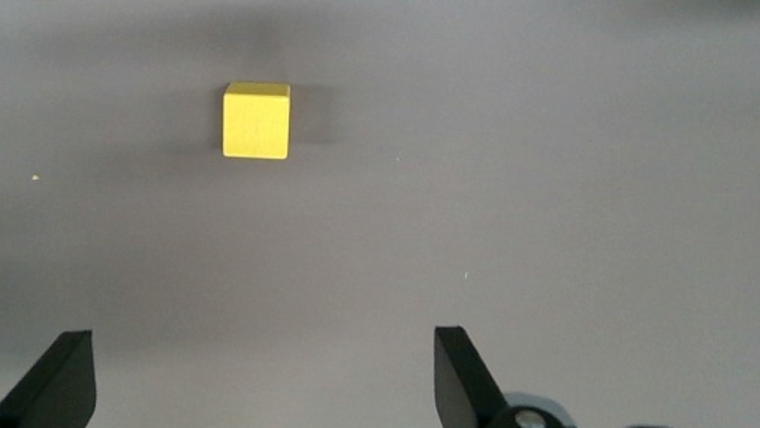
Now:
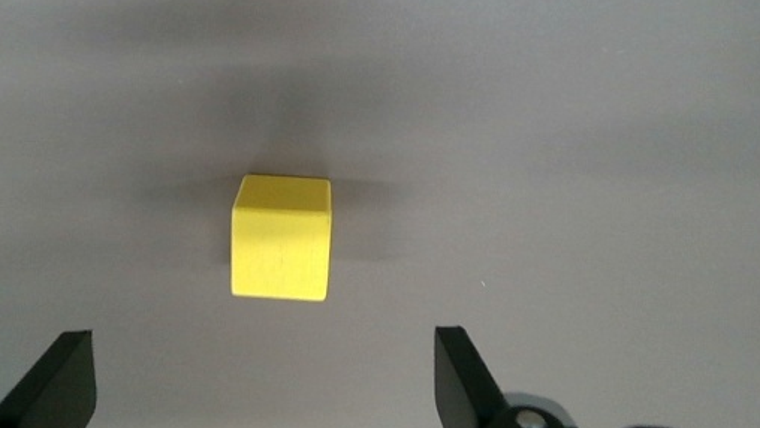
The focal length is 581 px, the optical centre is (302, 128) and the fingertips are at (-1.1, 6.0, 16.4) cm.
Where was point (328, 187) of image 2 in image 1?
[289, 88]
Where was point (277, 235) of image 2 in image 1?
[254, 112]
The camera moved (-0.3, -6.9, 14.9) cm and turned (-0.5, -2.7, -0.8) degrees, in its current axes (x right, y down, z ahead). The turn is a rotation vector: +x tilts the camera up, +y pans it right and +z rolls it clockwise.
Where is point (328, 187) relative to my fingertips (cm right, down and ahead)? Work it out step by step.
Match in image 1: (289, 88)
Lens distortion: small
With the camera's turn undone = (289, 88) rotated by (0.5, 2.7, 0.8) degrees = (317, 83)
Disparity in y = 83 − 187 = -104 px
Pixels from centre = 83 − 128 = -45 px
Depth = (focal length × move down − pixels from centre × move ahead) / disparity = (581 × (-6.9) − (-45) × 14.9) / (-104) = (-4008.9 − (-670.5)) / (-104) = -3338.4 / (-104) = 32.1 cm
Right of the camera = (x − centre x) × depth / focal length = (328 − 302) × 32.1 / 581 = 1.4 cm
Down from the camera = (y − centre y) × depth / focal length = (187 − 128) × 32.1 / 581 = 3.3 cm
Offset = (right, down, depth) − fingertips = (1.4, 3.3, 32.1) − (-1.1, 6.0, 16.4) = (2.5, -2.7, 15.7) cm
Would closing now pinch that exact spot? no
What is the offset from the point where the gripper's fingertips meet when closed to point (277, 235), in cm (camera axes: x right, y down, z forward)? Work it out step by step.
Match in image 1: (254, 112)
Lens distortion: small
With the camera's turn undone = (254, 112) rotated by (0.5, 2.7, 0.8) degrees = (282, 106)
Disparity in y = 106 − 235 = -129 px
Pixels from centre = 106 − 128 = -22 px
Depth = (focal length × move down − pixels from centre × move ahead) / disparity = (581 × (-6.9) − (-22) × 14.9) / (-129) = (-4008.9 − (-327.8)) / (-129) = -3681.1 / (-129) = 28.5 cm
Right of the camera = (x − centre x) × depth / focal length = (277 − 302) × 28.5 / 581 = -1.2 cm
Down from the camera = (y − centre y) × depth / focal length = (235 − 128) × 28.5 / 581 = 5.2 cm
Offset = (right, down, depth) − fingertips = (-1.2, 5.2, 28.5) − (-1.1, 6.0, 16.4) = (-0.1, -0.8, 12.1) cm
Would closing now pinch that exact spot? no
